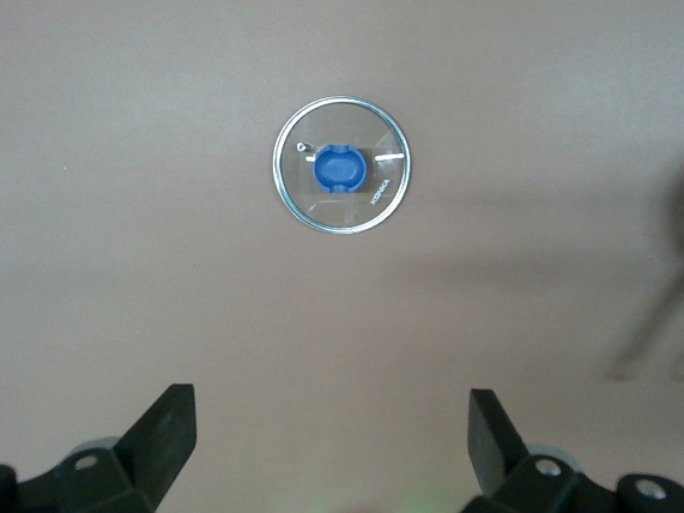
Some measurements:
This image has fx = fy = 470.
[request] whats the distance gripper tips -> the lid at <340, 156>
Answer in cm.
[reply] Roughly 41.0 centimeters
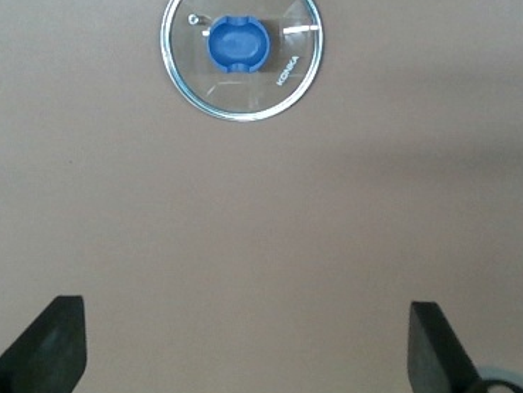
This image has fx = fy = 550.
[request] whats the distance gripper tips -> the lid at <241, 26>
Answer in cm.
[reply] Roughly 41.2 centimeters
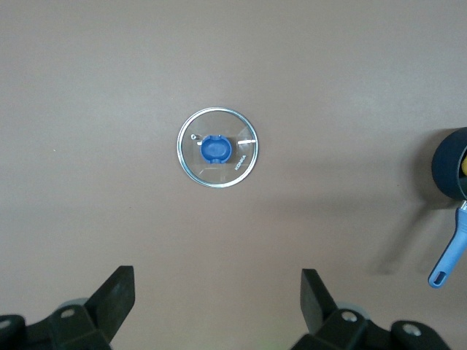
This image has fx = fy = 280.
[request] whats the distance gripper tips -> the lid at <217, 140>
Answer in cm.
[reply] Roughly 42.0 centimeters
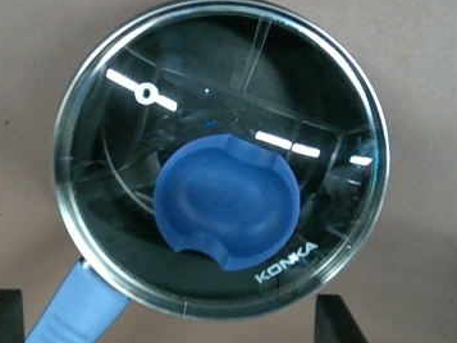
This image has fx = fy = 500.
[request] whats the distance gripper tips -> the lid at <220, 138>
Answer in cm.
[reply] Roughly 7.7 centimeters
